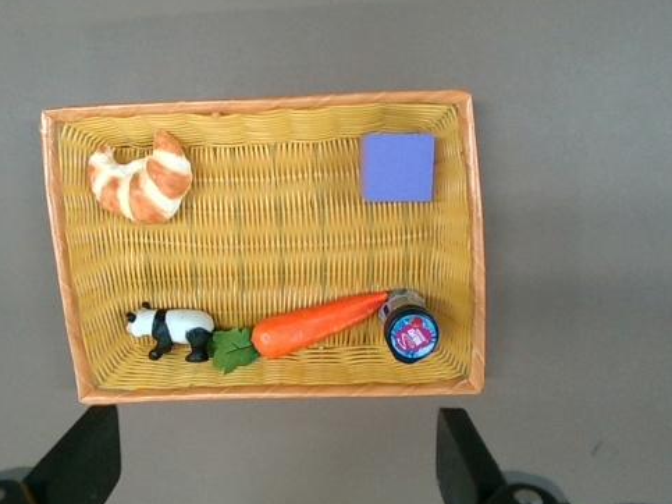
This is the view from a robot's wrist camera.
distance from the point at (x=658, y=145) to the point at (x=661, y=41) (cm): 10.3
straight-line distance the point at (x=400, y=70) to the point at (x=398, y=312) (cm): 24.2
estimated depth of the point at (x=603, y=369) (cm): 59.3
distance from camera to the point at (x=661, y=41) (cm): 54.1
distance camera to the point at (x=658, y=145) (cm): 55.7
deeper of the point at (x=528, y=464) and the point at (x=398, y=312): point at (x=528, y=464)
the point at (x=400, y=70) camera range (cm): 54.0
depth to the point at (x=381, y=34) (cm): 53.4
